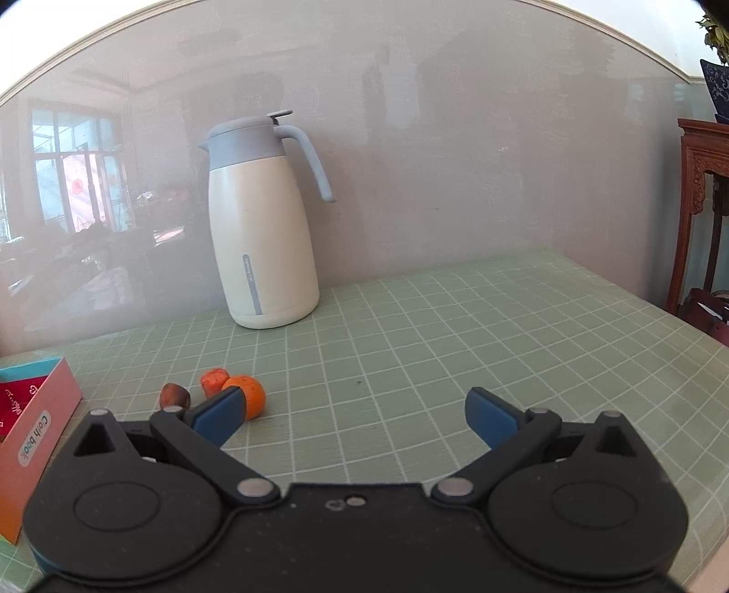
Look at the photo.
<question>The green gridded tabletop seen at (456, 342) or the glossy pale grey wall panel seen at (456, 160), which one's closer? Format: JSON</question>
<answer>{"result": "green gridded tabletop"}</answer>
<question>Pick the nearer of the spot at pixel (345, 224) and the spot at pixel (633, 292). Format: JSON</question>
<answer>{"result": "spot at pixel (345, 224)"}</answer>
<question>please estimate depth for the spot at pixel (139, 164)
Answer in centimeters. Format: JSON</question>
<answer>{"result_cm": 43}</answer>
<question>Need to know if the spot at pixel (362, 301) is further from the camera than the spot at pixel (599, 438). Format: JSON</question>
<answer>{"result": true}</answer>
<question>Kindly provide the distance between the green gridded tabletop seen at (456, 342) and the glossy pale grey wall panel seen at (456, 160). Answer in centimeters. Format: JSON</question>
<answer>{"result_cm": 33}</answer>
